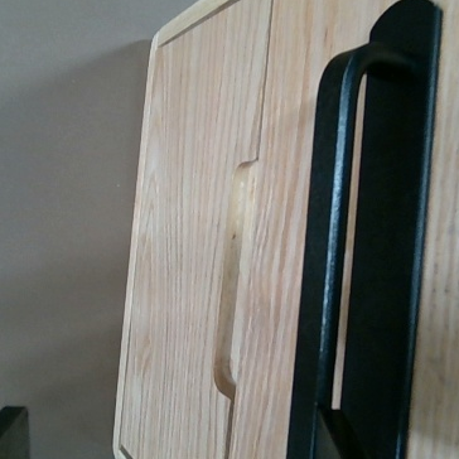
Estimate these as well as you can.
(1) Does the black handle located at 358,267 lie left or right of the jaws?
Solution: Right.
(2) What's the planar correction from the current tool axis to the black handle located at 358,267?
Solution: Right by 6.6 cm, up by 3.9 cm.
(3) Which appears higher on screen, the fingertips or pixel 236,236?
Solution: Pixel 236,236.
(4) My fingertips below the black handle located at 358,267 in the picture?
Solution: Yes.
